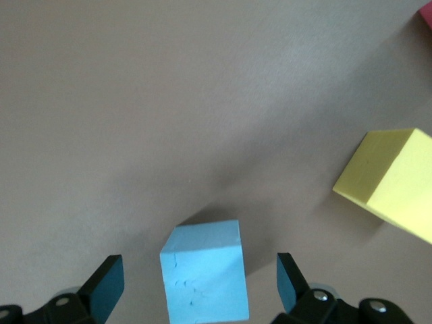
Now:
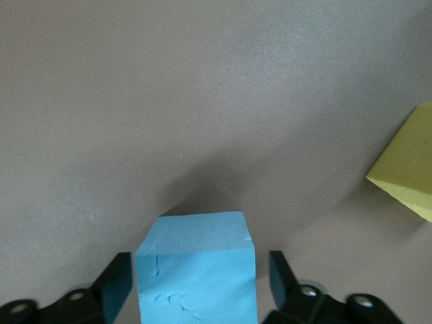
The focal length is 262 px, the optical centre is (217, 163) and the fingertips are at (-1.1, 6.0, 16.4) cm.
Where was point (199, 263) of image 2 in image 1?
[204, 258]
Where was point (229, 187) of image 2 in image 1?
[227, 202]
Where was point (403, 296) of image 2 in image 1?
[372, 282]
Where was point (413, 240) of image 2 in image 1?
[375, 237]
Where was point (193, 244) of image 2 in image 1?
[200, 245]
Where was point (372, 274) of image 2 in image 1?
[345, 266]
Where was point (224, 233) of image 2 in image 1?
[222, 237]
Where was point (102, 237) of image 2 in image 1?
[134, 244]
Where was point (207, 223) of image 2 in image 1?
[211, 230]
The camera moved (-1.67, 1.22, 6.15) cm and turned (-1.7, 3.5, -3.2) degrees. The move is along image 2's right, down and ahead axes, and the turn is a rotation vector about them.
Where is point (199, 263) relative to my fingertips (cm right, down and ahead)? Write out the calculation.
Same point in image 1: (204, 258)
Lens distortion: small
Without the rotation = (204, 258) rotated by (1.7, -3.5, 3.2) degrees = (183, 248)
Parallax in x = 183 - 199 = -16 px
Pixels from centre = 183 - 217 = -34 px
Depth = (focal length * move right - pixels from centre * move ahead) / parallax = (262 * (-1.67) - (-34) * 6.15) / (-16) = (-437.54 - (-209.1)) / (-16) = -228.44 / (-16) = 14.3 cm
Right of the camera = (x - centre x) * depth / focal length = (199 - 217) * 14.3 / 262 = -1.0 cm
Down from the camera = (y - centre y) * depth / focal length = (263 - 163) * 14.3 / 262 = 5.5 cm
From the fingertips = (right, down, depth) - fingertips = (-1.0, 5.5, 14.3) - (-1.1, 6.0, 16.4) = (0.1, -0.5, -2.1) cm
Between the fingers? yes
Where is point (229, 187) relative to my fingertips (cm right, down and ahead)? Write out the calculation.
Same point in image 1: (227, 202)
Lens distortion: small
Without the rotation = (227, 202) rotated by (1.7, -3.5, 3.2) degrees = (209, 194)
Parallax in x = 209 - 229 = -20 px
Pixels from centre = 209 - 217 = -8 px
Depth = (focal length * move right - pixels from centre * move ahead) / parallax = (262 * (-1.67) - (-8) * 6.15) / (-20) = (-437.54 - (-49.2)) / (-20) = -388.34 / (-20) = 19.4 cm
Right of the camera = (x - centre x) * depth / focal length = (229 - 217) * 19.4 / 262 = 0.9 cm
Down from the camera = (y - centre y) * depth / focal length = (187 - 163) * 19.4 / 262 = 1.8 cm
From the fingertips = (right, down, depth) - fingertips = (0.9, 1.8, 19.4) - (-1.1, 6.0, 16.4) = (2.0, -4.2, 3.0) cm
Between the fingers? no
